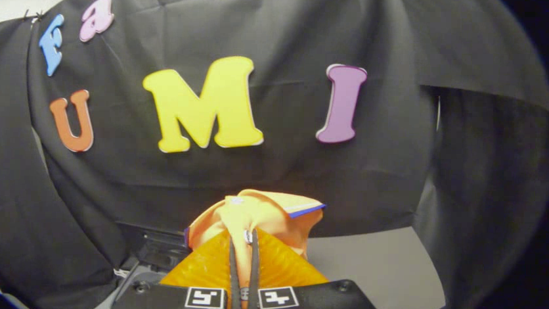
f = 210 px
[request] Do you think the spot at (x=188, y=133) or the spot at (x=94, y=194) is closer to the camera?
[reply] the spot at (x=188, y=133)
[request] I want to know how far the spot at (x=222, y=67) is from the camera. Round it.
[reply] 0.54 meters
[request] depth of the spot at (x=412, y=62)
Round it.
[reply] 0.51 meters
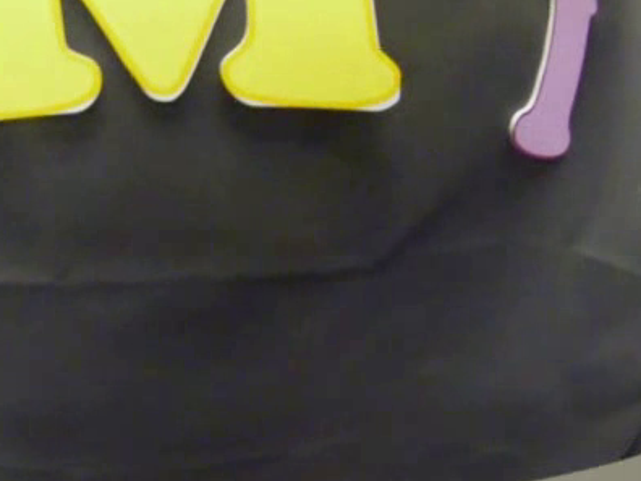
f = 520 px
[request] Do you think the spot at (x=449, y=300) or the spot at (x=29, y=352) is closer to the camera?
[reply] the spot at (x=29, y=352)
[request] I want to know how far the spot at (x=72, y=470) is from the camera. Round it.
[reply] 0.52 meters
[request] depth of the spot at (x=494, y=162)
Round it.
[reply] 0.54 meters
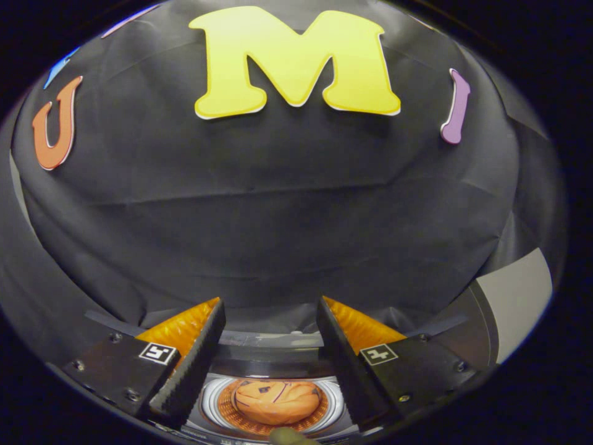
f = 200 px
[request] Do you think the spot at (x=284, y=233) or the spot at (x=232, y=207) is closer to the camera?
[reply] the spot at (x=232, y=207)
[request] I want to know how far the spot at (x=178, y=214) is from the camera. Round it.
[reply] 0.37 meters
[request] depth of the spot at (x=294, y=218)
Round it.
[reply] 0.42 meters
